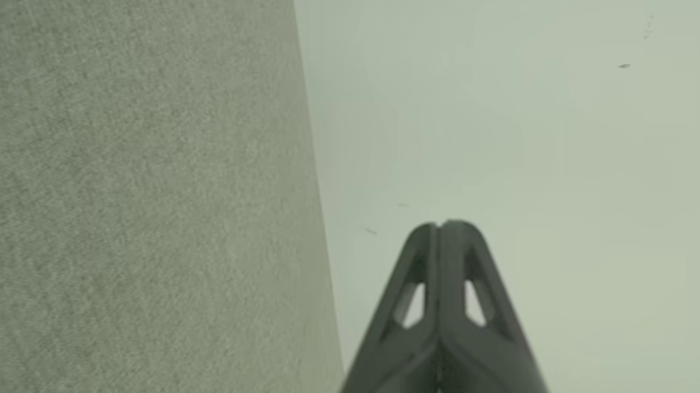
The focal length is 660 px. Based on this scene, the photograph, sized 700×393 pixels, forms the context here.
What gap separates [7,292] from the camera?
194 millimetres

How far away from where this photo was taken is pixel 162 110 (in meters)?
0.275

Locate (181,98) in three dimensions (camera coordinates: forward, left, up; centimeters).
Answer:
(28.1, 6.9, 4.1)

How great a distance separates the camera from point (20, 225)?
20.1 centimetres

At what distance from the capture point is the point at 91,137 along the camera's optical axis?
235 mm

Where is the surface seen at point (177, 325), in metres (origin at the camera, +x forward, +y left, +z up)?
(0.280, 0.072, -0.055)

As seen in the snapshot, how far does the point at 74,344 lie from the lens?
0.721ft

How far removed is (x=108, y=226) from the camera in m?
0.242

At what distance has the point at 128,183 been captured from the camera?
254 mm

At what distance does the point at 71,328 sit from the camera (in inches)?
8.62

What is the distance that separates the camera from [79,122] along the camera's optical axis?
229 mm

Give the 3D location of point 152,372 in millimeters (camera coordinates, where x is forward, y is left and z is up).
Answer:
(262, 77, -70)
